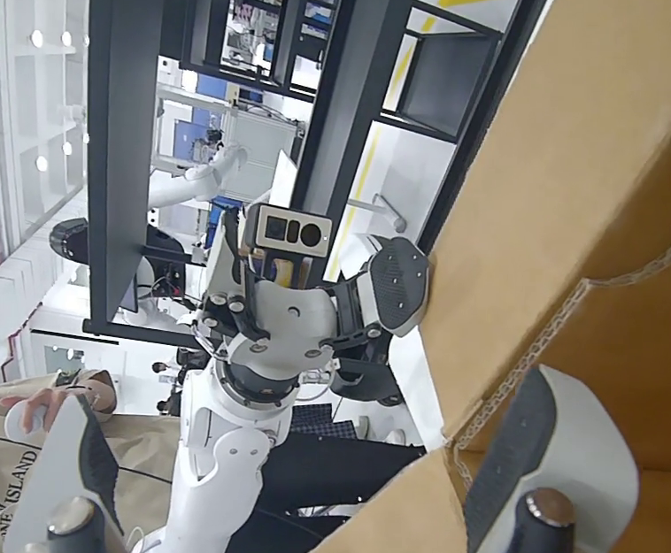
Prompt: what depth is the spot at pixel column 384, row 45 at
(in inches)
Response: 23.0 in

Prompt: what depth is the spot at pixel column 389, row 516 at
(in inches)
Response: 7.4 in

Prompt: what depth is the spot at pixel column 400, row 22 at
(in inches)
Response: 22.6 in

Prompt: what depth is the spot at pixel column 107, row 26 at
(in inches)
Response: 20.8 in

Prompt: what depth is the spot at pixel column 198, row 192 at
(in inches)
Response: 61.2 in

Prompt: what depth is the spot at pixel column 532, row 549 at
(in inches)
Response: 2.4 in

